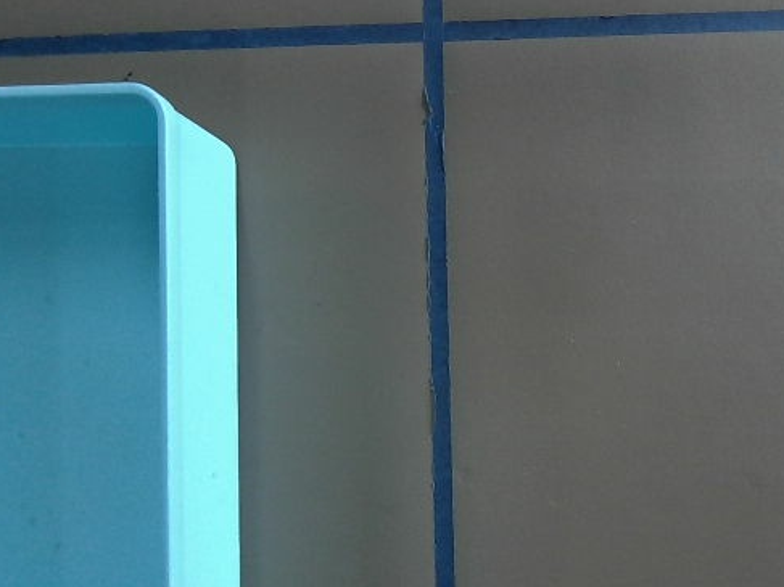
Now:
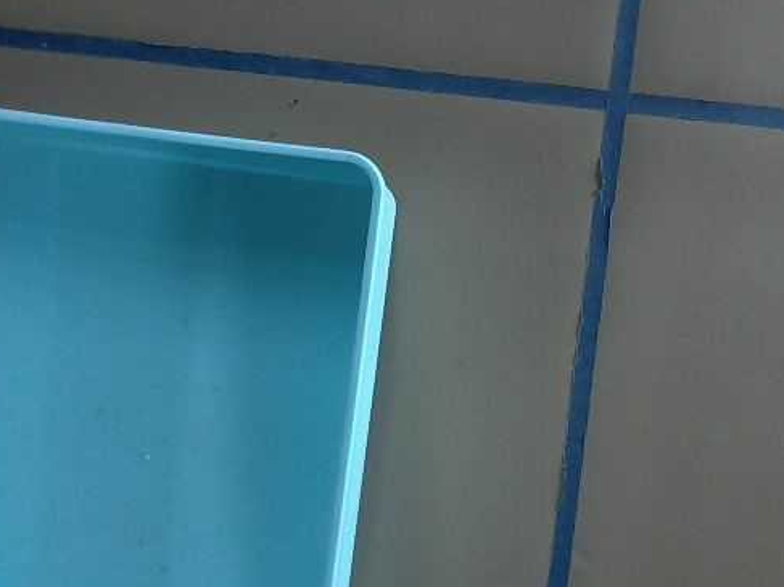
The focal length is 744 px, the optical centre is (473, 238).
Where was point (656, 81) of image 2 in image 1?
[466, 7]
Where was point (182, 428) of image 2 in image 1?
[59, 404]
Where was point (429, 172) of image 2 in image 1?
[264, 124]
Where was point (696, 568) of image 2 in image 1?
[574, 471]
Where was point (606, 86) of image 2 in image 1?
[420, 18]
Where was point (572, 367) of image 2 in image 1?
[426, 291]
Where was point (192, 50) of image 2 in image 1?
[26, 40]
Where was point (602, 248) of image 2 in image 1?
[439, 173]
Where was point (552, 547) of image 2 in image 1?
[433, 470]
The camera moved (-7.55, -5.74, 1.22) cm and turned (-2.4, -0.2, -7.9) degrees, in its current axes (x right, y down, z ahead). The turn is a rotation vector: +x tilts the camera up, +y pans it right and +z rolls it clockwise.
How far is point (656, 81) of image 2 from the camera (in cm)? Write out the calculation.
In image 1: (466, 7)
Lens distortion: small
Corrected for the turn = (466, 7) rotated by (2.4, 0.2, 7.9) degrees = (503, -26)
Shift in x = 503 - 656 = -153 px
Pixels from centre = 503 - 473 = 30 px
Depth = (focal length · move right - pixels from centre · move ahead) / shift = (744 · (-7.55) - 30 · 1.22) / (-153) = (-5617.2 - 36.6) / (-153) = -5653.8 / (-153) = 37.0 cm
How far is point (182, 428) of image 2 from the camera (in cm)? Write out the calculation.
In image 1: (59, 404)
Lens distortion: small
Corrected for the turn = (59, 404) rotated by (2.4, 0.2, 7.9) degrees = (49, 314)
Shift in x = 49 - 182 = -133 px
Pixels from centre = 49 - 473 = -424 px
Depth = (focal length · move right - pixels from centre · move ahead) / shift = (744 · (-7.55) - (-424) · 1.22) / (-133) = (-5617.2 - (-517.28)) / (-133) = -5099.92 / (-133) = 38.3 cm
